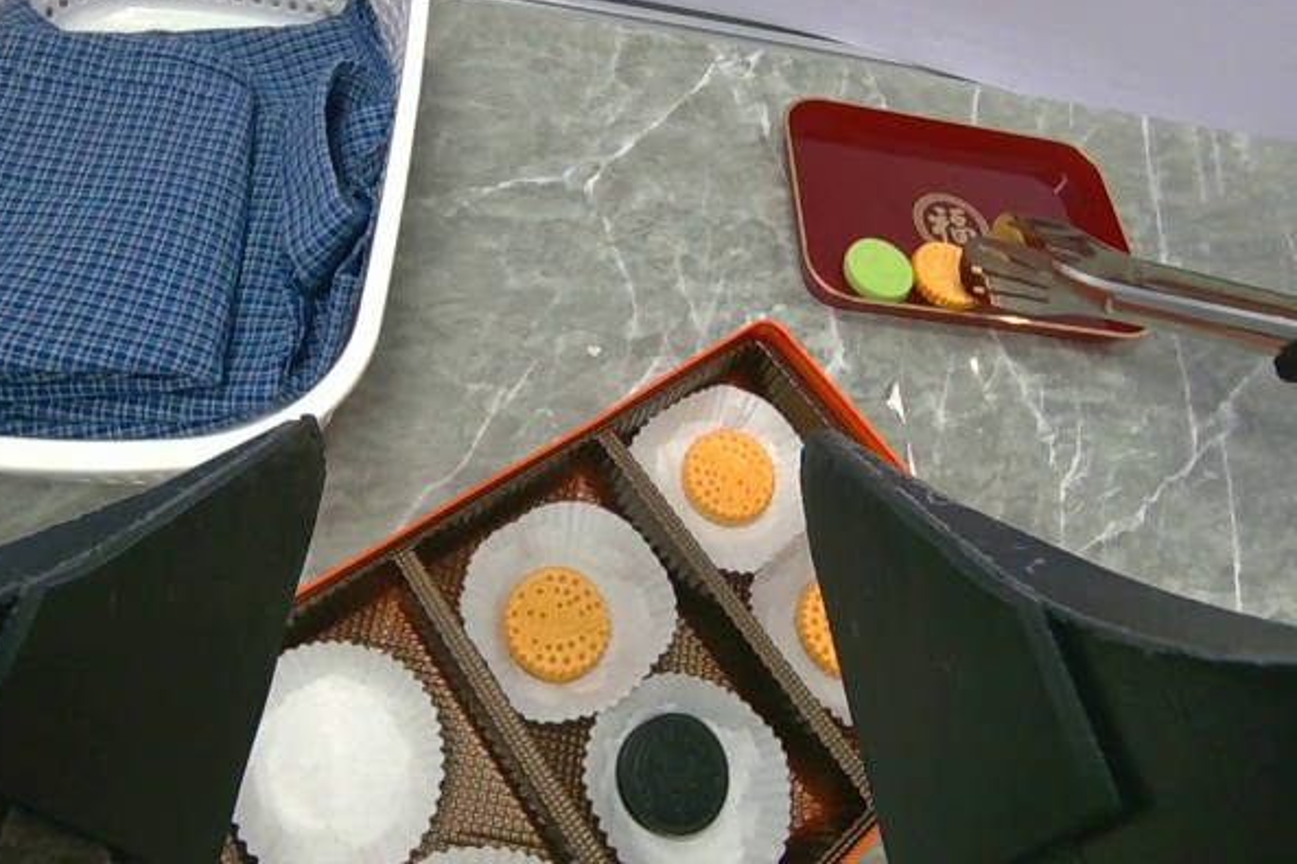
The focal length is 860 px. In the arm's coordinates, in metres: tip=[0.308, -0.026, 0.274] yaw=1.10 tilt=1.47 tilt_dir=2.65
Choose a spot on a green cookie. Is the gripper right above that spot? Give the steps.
Green cookie: pixel (878, 270)
Where the gripper would land: (457, 712)
Gap right in the image ≈ 0.228 m
Gap up in the image ≈ 0.263 m
Image right, in the arm's axes = (cos(yaw), sin(yaw)) = (cos(1.10), sin(1.10)) = (0.454, 0.891)
Image up, in the arm's axes = (-sin(yaw), cos(yaw)) = (-0.891, 0.454)
Move = gap right * image right + gap up * image up = 0.228 * (0.454, 0.891) + 0.263 * (-0.891, 0.454) = (-0.131, 0.323) m
Goal = tip + move = (0.308, -0.026) + (-0.131, 0.323) = (0.177, 0.297) m
Length of the move = sqrt((-0.131)^2 + 0.323^2) = 0.349 m
Lined up (within 0.02 m)? 0.349 >= 0.02, so no
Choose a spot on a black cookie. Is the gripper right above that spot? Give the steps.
Black cookie: pixel (672, 775)
Where the gripper would land: (457, 712)
Gap right in the image ≈ 0.091 m
Gap up in the image ≈ -0.020 m
Image right, in the arm's axes = (cos(yaw), sin(yaw)) = (cos(1.10), sin(1.10)) = (0.454, 0.891)
Image up, in the arm's axes = (-sin(yaw), cos(yaw)) = (-0.891, 0.454)
Move = gap right * image right + gap up * image up = 0.091 * (0.454, 0.891) + (-0.020) * (-0.891, 0.454) = (0.059, 0.072) m
Goal = tip + move = (0.308, -0.026) + (0.059, 0.072) = (0.367, 0.046) m
Length of the move = sqrt(0.059^2 + 0.072^2) = 0.093 m
Lined up (within 0.02 m)? 0.093 >= 0.02, so no
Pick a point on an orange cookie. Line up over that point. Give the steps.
Orange cookie: pixel (943, 274)
Where the gripper would land: (457, 712)
Gap right in the image ≈ 0.271 m
Gap up in the image ≈ 0.265 m
Image right, in the arm's axes = (cos(yaw), sin(yaw)) = (cos(1.10), sin(1.10)) = (0.454, 0.891)
Image up, in the arm's axes = (-sin(yaw), cos(yaw)) = (-0.891, 0.454)
Move = gap right * image right + gap up * image up = 0.271 * (0.454, 0.891) + 0.265 * (-0.891, 0.454) = (-0.113, 0.362) m
Goal = tip + move = (0.308, -0.026) + (-0.113, 0.362) = (0.195, 0.336) m
Length of the move = sqrt((-0.113)^2 + 0.362^2) = 0.379 m
Lined up before moving (within 0.02 m)? 0.379 >= 0.02, so no
